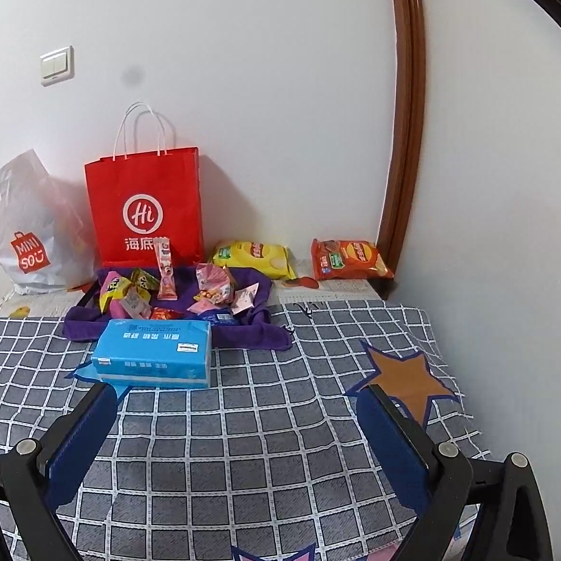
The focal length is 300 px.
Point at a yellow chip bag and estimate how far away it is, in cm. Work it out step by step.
Pixel: (251, 257)
Edges: (216, 247), (292, 266)
Apparent size = √((292 - 216)² + (266 - 247)²) = 78 px
True size ≈ 17.4 cm
Depth = focal length · true size / apparent size = 300 · 17.4 / 78 = 66.9 cm
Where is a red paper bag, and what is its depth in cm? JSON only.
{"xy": [146, 207], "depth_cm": 53.7}
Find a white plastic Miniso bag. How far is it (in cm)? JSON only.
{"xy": [26, 231], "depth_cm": 48.6}
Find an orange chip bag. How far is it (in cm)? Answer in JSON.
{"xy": [349, 259], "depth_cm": 64.4}
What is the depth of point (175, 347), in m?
0.36
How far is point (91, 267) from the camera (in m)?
0.61
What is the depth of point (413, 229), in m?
0.60
